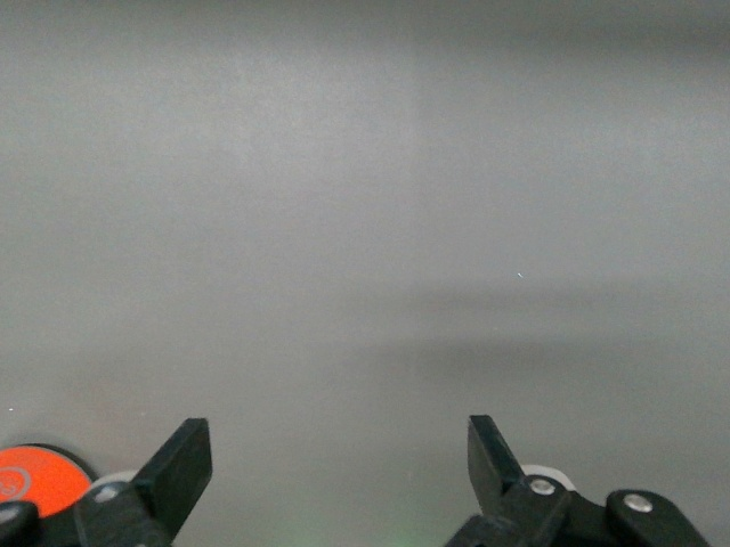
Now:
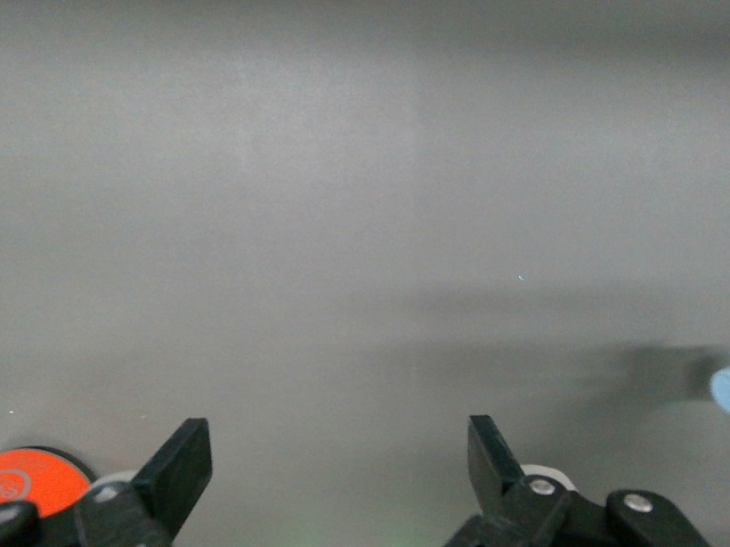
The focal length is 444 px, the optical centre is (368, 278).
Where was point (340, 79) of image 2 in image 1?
[339, 76]
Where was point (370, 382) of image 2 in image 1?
[369, 380]
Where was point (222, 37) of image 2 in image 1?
[221, 33]
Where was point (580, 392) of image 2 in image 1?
[580, 391]
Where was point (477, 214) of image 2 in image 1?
[476, 212]
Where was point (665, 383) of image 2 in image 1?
[666, 382]
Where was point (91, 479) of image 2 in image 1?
[92, 477]
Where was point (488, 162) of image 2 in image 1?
[488, 159]
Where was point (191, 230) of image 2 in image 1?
[189, 228]
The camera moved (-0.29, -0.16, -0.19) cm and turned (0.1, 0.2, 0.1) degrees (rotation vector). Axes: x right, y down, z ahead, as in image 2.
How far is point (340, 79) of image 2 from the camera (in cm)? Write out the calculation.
In image 1: (339, 76)
Lens distortion: small
With the camera's turn undone = (339, 76) rotated by (-0.1, -0.2, -0.1) degrees = (337, 77)
Parallax in x = 337 - 340 = -3 px, too small to triangulate
Depth ~ 52.3 cm
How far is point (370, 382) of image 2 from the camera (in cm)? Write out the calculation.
In image 1: (369, 380)
Lens distortion: small
With the camera's turn undone = (369, 380) rotated by (-0.1, -0.2, -0.1) degrees = (368, 381)
Parallax in x = 368 - 370 = -2 px, too small to triangulate
Depth ~ 60.4 cm
